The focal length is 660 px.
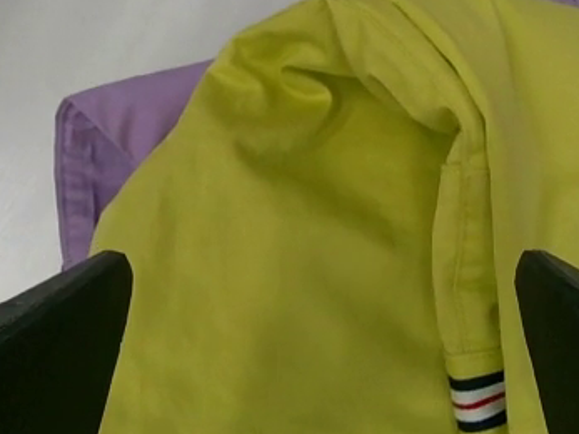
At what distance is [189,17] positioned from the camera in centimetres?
50.5

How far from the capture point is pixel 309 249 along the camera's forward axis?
25.2 cm

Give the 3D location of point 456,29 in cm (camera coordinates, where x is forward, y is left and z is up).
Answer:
(23.0, -6.1, 6.8)

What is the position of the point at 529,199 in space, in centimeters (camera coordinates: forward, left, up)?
(22.7, -8.6, 0.6)

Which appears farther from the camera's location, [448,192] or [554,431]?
[448,192]

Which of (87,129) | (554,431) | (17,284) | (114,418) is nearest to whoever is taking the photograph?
(554,431)

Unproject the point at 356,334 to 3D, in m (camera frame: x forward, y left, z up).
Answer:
(0.249, -0.026, -0.044)

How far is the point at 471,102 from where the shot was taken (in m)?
0.22

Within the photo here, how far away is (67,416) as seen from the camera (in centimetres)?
12.0

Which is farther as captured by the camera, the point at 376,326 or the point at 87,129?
the point at 87,129

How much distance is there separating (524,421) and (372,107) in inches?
5.36

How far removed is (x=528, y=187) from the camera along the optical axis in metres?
0.23

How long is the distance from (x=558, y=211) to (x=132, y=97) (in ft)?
0.60

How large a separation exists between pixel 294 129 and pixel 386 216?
52 mm

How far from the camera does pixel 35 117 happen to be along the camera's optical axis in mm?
497

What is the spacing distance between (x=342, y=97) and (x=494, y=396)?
0.13 metres

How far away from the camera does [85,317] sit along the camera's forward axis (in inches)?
4.99

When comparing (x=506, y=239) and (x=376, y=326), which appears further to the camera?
(x=376, y=326)

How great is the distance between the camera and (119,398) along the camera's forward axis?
9.60 inches

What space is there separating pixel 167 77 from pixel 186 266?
9.2 centimetres

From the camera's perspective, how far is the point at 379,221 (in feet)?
0.85

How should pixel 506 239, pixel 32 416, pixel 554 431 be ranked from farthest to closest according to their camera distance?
pixel 506 239 → pixel 554 431 → pixel 32 416
